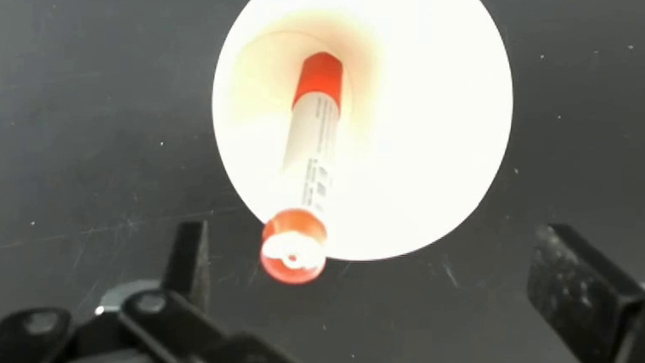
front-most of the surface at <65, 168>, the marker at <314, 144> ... The marker at <314, 144>
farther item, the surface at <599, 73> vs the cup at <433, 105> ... The surface at <599, 73>
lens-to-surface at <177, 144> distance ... 0.273 m
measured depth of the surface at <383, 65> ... 0.214 m
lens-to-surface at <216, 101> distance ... 0.175 m
